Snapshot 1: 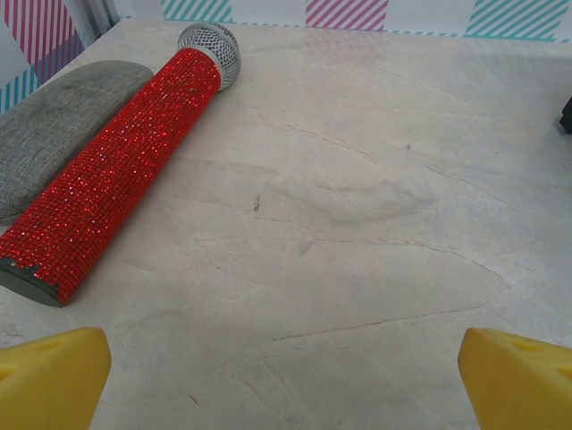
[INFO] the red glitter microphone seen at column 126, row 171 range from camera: 7 inches
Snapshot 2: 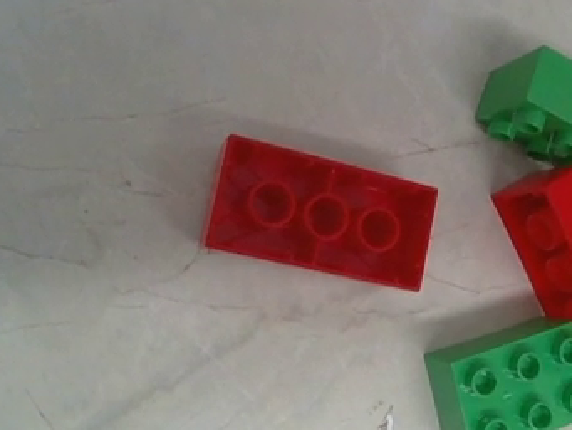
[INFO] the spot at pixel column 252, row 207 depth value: 7 inches
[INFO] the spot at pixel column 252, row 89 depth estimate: 8 inches
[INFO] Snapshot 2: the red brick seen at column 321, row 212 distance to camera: 7 inches
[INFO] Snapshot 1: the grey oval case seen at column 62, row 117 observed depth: 8 inches
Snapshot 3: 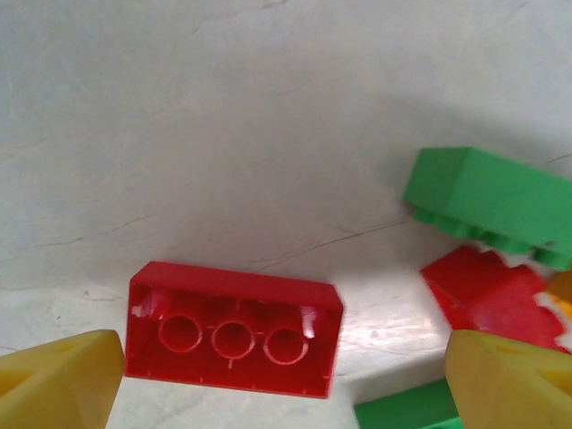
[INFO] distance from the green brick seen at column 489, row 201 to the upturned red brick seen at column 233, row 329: 3 inches
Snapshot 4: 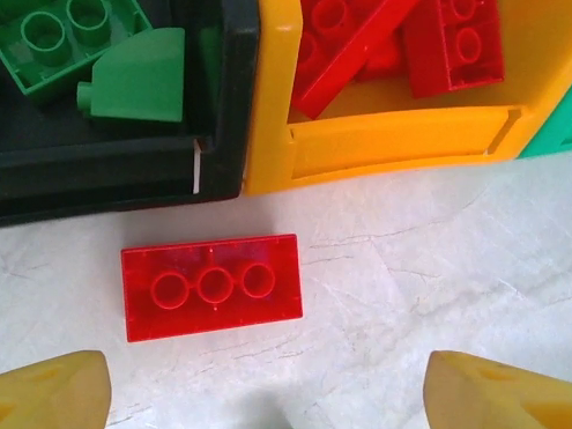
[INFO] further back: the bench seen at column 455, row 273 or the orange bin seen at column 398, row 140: the bench
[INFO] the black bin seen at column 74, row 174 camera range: 5 inches
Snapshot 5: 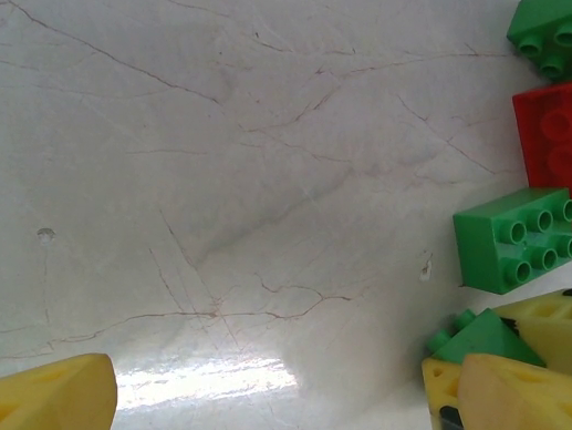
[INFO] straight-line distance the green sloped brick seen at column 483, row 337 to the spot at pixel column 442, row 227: 2 inches
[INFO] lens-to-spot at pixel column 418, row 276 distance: 7 inches
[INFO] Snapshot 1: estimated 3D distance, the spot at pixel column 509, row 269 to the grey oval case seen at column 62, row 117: 11 inches
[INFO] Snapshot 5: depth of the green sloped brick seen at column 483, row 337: 7 inches
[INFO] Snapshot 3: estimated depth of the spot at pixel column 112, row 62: 4 inches
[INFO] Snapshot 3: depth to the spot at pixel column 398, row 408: 5 inches
